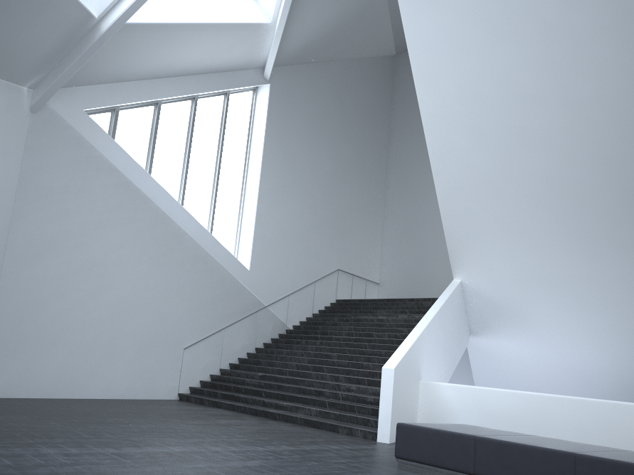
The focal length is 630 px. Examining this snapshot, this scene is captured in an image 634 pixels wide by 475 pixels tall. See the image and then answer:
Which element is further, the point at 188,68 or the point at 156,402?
the point at 188,68

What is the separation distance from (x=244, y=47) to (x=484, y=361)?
11.2 metres

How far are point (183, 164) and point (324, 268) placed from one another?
278 inches

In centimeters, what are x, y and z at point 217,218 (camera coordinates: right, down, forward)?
(-288, -54, 1816)

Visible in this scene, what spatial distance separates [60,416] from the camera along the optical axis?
983 centimetres

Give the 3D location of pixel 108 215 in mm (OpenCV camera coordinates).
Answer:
(-4677, -487, 14030)

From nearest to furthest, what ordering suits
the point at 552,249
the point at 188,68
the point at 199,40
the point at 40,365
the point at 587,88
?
the point at 587,88 < the point at 40,365 < the point at 552,249 < the point at 199,40 < the point at 188,68

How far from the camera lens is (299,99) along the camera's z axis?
20918 millimetres

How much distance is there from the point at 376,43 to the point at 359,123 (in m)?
3.07

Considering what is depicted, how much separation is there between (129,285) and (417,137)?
14967mm

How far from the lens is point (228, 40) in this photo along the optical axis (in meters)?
15.8

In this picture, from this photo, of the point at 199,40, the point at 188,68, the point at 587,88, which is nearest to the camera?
the point at 587,88

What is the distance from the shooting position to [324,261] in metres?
22.1

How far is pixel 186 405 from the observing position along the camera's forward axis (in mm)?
14199

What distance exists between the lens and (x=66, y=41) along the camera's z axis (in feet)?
37.2

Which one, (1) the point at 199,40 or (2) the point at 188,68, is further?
(2) the point at 188,68

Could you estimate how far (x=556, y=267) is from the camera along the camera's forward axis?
13.7 m

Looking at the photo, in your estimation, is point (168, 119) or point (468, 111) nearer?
point (468, 111)

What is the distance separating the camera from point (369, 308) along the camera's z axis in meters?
20.4

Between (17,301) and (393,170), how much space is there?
1737 cm

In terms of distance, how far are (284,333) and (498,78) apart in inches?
438

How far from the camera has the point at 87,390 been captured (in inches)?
528

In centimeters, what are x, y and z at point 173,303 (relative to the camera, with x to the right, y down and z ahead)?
(-359, 165, 1571)
